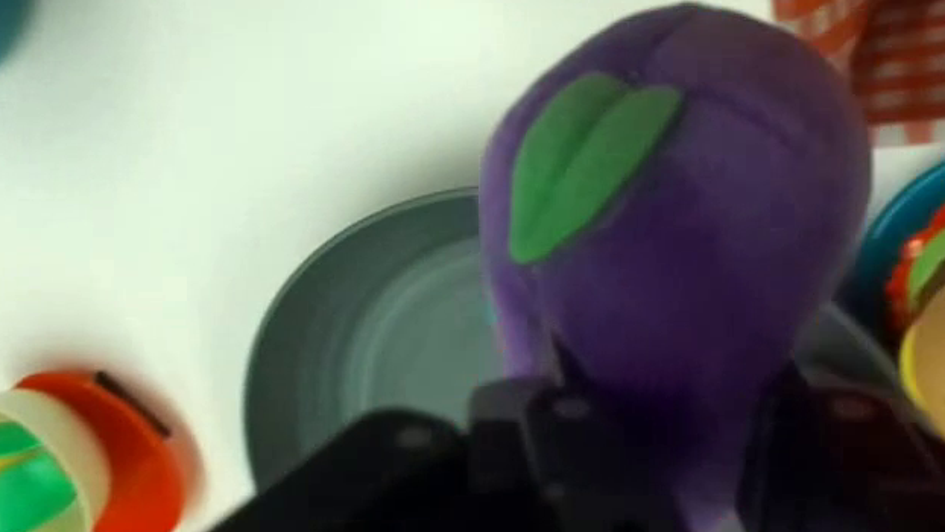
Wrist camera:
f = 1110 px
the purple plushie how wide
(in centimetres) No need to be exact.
Approximately 5 centimeters.

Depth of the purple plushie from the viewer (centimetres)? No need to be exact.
Approximately 13 centimeters.

